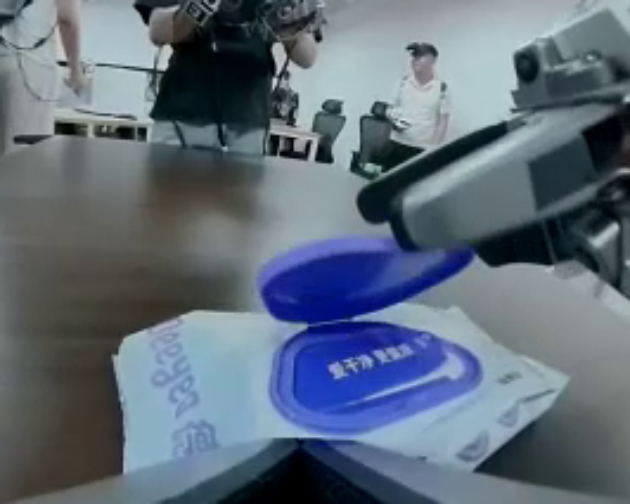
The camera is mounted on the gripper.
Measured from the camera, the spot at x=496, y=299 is 331 mm away.
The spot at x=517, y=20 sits 2270 mm from the camera.
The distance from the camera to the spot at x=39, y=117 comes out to 1159 mm.
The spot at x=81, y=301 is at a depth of 197 mm.
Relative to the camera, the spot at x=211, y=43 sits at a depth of 809 mm.
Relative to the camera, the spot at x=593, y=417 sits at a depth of 181 mm.
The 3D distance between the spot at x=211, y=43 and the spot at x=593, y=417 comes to 989 mm.
